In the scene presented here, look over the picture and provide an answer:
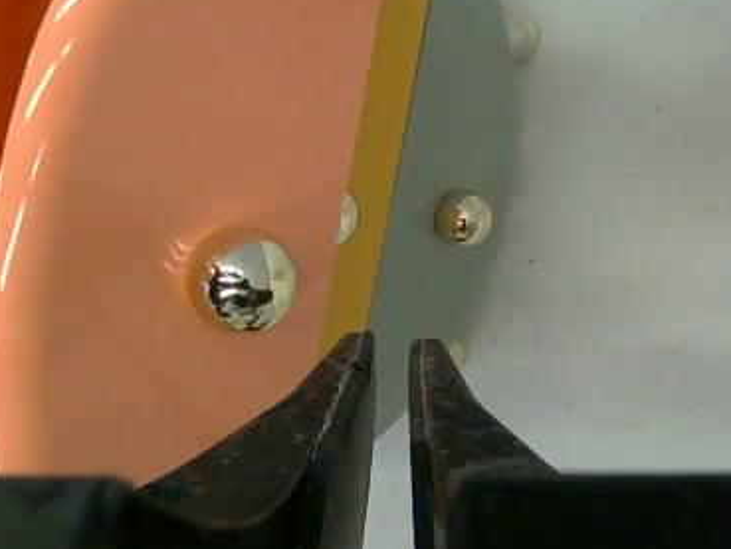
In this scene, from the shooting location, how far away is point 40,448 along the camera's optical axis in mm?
155

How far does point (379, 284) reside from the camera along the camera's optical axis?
300mm

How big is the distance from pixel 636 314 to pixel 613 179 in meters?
0.058

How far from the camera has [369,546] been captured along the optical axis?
0.432 m

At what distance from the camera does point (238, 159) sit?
16.2 centimetres

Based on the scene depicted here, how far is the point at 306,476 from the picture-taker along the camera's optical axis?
8.5 centimetres

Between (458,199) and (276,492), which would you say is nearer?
(276,492)

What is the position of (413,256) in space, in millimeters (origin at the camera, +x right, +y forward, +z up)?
(20, 314, 7)

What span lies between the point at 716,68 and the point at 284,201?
20.6cm

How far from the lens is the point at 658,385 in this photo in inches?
12.39

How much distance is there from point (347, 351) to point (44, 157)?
0.064 metres

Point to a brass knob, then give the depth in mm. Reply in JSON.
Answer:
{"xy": [246, 282], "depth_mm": 167}

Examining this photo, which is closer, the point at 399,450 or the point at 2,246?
the point at 2,246

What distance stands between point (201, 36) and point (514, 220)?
23.0cm

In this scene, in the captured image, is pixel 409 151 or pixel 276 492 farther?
pixel 409 151

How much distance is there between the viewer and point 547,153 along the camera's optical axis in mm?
343

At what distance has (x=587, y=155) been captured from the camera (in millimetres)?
330

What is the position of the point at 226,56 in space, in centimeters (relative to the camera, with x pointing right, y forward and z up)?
(-2.7, 15.6, 4.3)
